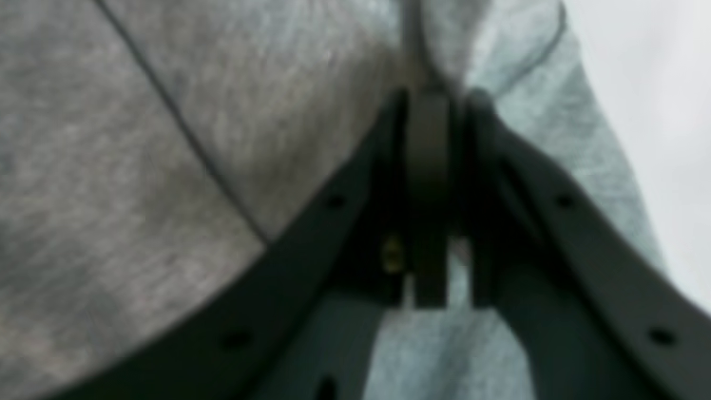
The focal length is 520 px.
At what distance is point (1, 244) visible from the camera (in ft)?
0.445

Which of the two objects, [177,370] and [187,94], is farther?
[187,94]

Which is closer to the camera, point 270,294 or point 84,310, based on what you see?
point 270,294

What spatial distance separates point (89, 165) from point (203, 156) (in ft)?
0.085

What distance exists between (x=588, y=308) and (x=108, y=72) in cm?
12.0

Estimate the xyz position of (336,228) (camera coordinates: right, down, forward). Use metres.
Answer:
(-0.002, 0.004, 0.081)

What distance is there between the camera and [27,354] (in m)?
0.135

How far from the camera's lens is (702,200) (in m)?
0.145

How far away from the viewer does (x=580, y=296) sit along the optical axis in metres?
0.064

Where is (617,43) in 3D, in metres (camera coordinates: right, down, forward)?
(0.077, -0.046, 0.139)

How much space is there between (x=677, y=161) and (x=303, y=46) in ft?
0.373

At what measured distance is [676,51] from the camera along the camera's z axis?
5.45 inches

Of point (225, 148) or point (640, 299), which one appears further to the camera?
point (225, 148)

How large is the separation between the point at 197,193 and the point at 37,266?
0.038 meters

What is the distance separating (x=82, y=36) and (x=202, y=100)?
0.105 ft

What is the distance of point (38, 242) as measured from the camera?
0.135m

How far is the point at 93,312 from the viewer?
0.438ft

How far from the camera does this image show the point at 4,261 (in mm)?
135

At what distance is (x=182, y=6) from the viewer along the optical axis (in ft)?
0.423

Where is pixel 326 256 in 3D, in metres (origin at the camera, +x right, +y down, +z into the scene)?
(-0.004, 0.008, 0.076)
